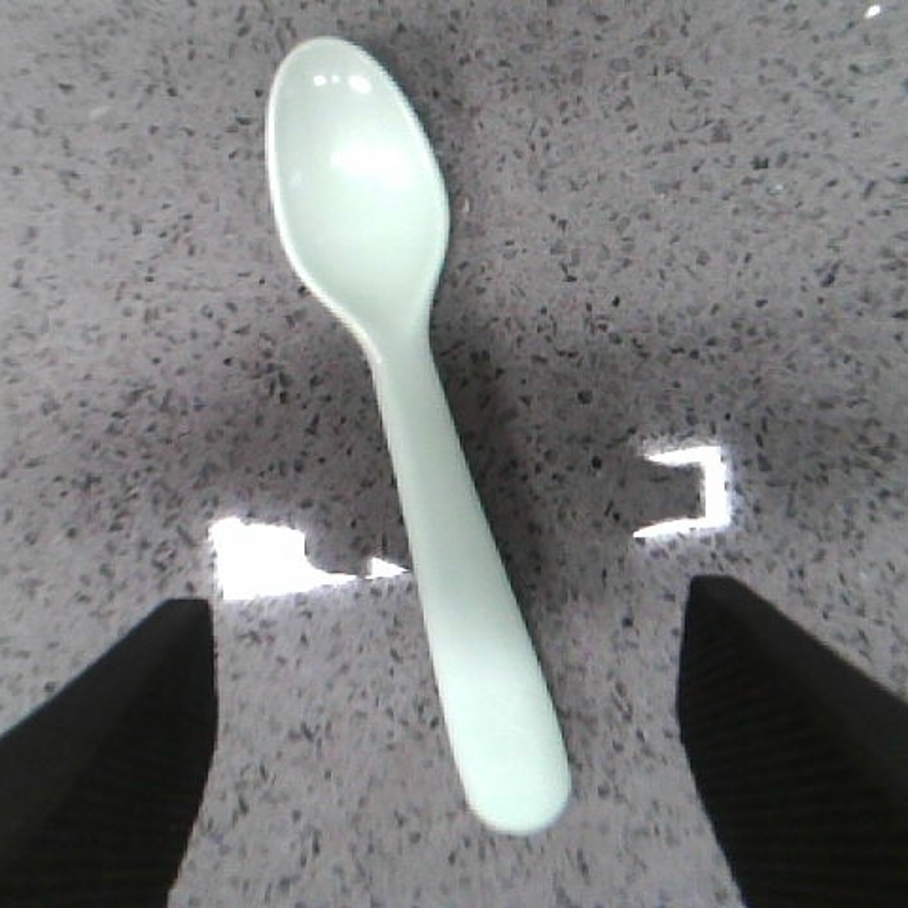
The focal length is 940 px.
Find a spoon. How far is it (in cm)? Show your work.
Pixel: (354, 174)
Edges: (318, 38), (517, 832)
Size in pixels = sqrt((517 - 318)**2 + (832 - 38)**2) = 819 px
Physical size ~ 15.5 cm
Distance from the camera = focal length * physical size / size in pixels = 940 * 15.5 / 819 = 17.8 cm
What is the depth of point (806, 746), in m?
0.086
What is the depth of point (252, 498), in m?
0.187
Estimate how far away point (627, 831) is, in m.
0.189
